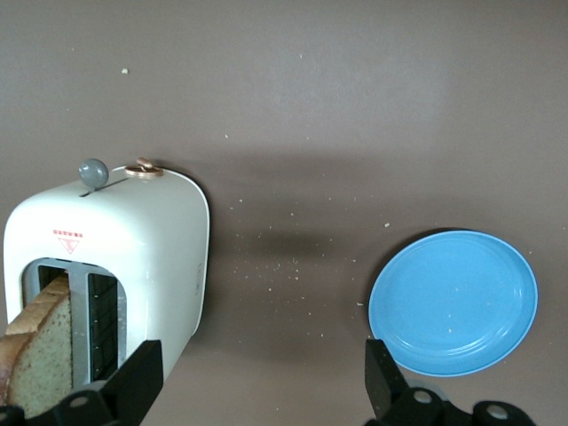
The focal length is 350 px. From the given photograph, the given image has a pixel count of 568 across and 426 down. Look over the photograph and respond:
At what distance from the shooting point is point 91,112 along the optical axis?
15.68 inches

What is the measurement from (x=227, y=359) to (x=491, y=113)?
0.452 meters

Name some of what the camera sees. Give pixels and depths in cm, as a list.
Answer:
- white toaster (106, 257): 26.7 cm

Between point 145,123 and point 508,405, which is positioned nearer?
point 508,405

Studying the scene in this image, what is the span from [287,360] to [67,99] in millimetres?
430

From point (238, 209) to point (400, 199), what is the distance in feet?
0.637

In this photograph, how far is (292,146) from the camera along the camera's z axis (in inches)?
15.57

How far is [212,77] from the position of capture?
0.380 m

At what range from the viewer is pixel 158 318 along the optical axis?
0.295m

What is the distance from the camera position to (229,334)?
47.0 cm

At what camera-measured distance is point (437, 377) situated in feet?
1.535

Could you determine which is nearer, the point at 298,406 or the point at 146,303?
the point at 146,303

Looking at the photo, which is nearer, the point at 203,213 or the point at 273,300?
the point at 203,213

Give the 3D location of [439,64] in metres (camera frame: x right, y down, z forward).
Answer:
(0.162, -0.162, 0.362)

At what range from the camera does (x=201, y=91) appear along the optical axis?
38.5cm

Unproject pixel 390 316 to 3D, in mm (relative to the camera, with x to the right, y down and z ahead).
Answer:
(131, 127, 437)

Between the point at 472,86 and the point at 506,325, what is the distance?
29.4cm

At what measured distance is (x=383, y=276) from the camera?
0.415 m
